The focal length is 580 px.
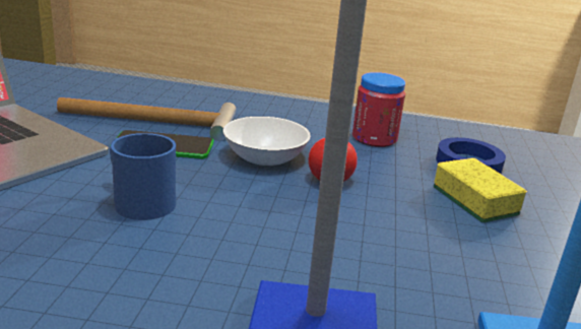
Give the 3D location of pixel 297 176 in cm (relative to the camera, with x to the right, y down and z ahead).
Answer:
(1.0, 1.7, 83.2)

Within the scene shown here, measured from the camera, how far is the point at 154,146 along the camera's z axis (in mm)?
728

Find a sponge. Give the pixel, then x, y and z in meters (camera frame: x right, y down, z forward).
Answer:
(479, 190), at (0.250, 0.034, 0.747)

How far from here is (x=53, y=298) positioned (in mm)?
558

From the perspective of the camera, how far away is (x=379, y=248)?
67.5 centimetres

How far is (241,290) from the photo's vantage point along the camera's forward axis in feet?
1.923

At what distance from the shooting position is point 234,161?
0.858 m

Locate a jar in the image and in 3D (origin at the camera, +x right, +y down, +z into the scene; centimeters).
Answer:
[379, 110], at (14.3, -8.7, 92.0)

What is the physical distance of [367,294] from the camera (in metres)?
0.569

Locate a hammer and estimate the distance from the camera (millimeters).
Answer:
[151, 114], 957 millimeters

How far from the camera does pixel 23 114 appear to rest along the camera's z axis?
3.040 feet

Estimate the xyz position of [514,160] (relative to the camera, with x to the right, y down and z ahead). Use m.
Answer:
(0.377, -0.006, 0.948)

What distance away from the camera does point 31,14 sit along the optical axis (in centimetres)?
231.4

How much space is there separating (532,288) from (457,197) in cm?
19.1
